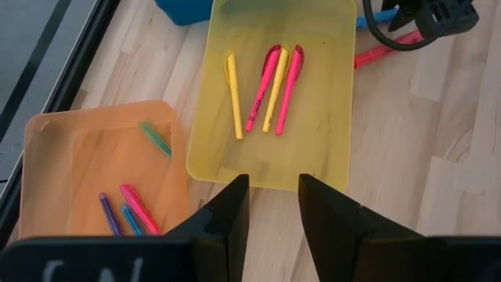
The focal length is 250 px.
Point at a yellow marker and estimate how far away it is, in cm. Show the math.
Location: (230, 67)
Edge pixels: (228, 55), (237, 138)
Size in the image = √((237 - 228)² + (138 - 55)²) = 83 px
True size ≈ 12.7 cm
Distance = focal length · true size / size in the image = 250 · 12.7 / 83 = 38.3 cm
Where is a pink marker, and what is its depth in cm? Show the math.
Location: (274, 53)
Edge pixels: (251, 130), (275, 45)
Size in the image = √((275 - 251)² + (130 - 45)²) = 88 px
True size ≈ 13.2 cm
Distance = focal length · true size / size in the image = 250 · 13.2 / 88 = 37.5 cm
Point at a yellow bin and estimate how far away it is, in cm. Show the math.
Location: (254, 24)
Edge pixels: (200, 89), (351, 96)
Size in the image = √((351 - 200)² + (96 - 89)²) = 151 px
True size ≈ 22.0 cm
Distance = focal length · true size / size in the image = 250 · 22.0 / 151 = 36.4 cm
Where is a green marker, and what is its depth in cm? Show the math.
Location: (149, 129)
Edge pixels: (140, 122), (171, 152)
Size in the image = √((171 - 140)² + (152 - 122)²) = 43 px
True size ≈ 6.4 cm
Distance = focal length · true size / size in the image = 250 · 6.4 / 43 = 37.2 cm
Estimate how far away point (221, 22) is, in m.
0.387
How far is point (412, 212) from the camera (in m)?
0.336
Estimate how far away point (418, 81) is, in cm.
36.8
